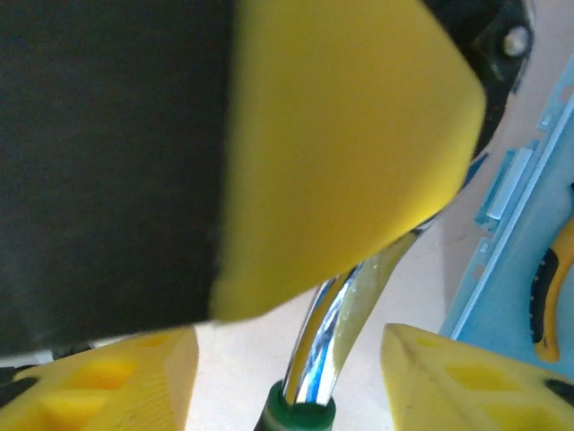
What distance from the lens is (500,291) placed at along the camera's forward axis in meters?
0.21

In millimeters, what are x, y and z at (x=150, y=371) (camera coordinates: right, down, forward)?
(-26, 30, 68)

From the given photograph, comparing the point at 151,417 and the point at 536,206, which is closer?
the point at 151,417

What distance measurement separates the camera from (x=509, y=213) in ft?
0.48

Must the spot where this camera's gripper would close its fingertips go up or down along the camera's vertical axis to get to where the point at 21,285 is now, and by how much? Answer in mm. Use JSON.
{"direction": "up", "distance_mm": 27}

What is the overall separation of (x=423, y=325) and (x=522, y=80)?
163 mm

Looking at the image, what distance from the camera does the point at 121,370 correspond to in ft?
0.23

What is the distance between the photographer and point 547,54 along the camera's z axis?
0.20 meters

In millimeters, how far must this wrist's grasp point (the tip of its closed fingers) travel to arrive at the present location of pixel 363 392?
199

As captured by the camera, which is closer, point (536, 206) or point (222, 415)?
point (536, 206)

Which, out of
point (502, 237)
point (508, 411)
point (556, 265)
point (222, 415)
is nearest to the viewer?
point (508, 411)

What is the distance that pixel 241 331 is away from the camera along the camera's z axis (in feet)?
1.06

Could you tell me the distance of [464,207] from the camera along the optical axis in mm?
223

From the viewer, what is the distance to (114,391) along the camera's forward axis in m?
0.06

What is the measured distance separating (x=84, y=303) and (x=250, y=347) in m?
0.31

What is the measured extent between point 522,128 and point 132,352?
23.1 centimetres

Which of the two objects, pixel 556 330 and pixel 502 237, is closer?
pixel 502 237

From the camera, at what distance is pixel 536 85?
0.663 feet

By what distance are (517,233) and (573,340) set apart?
0.205ft

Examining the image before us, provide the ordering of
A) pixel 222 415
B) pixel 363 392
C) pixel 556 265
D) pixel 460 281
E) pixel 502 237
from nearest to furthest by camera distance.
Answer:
pixel 502 237 → pixel 556 265 → pixel 460 281 → pixel 363 392 → pixel 222 415

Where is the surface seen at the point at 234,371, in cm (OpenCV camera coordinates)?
(-4.7, 14.6, 32.8)

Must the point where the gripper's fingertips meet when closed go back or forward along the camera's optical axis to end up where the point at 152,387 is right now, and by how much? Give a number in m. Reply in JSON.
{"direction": "back", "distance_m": 0.026}

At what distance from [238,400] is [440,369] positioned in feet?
1.00

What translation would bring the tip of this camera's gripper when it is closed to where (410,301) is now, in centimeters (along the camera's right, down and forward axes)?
(8.4, 2.5, 14.6)

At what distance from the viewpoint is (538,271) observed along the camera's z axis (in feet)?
0.63

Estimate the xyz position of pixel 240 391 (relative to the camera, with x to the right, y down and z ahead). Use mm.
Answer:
(-41, 163, 324)
